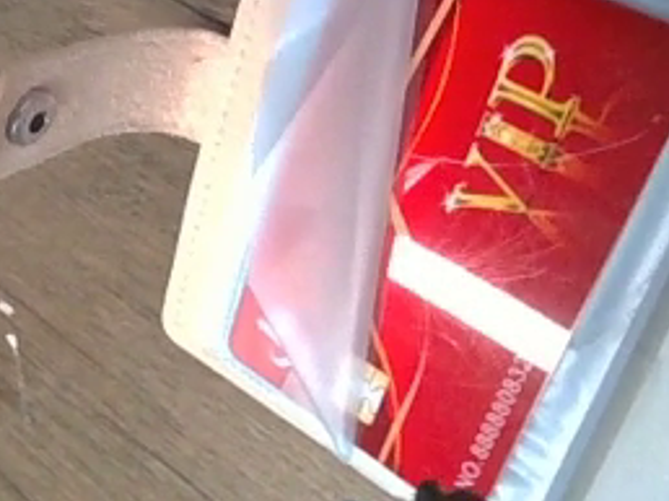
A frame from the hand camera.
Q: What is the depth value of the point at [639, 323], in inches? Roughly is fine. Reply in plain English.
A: The point at [639, 323] sits 6 inches from the camera.
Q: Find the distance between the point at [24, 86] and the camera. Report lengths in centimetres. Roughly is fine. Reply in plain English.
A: From the viewpoint of this photo, the point at [24, 86] is 16 centimetres away.
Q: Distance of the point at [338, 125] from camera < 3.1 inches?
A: Nope.
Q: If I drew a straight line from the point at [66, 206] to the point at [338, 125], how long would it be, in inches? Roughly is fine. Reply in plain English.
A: The point at [66, 206] and the point at [338, 125] sit about 3 inches from each other.
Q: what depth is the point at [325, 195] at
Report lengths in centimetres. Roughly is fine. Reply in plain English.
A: The point at [325, 195] lies at roughly 17 centimetres from the camera.
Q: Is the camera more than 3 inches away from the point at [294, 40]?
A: Yep.
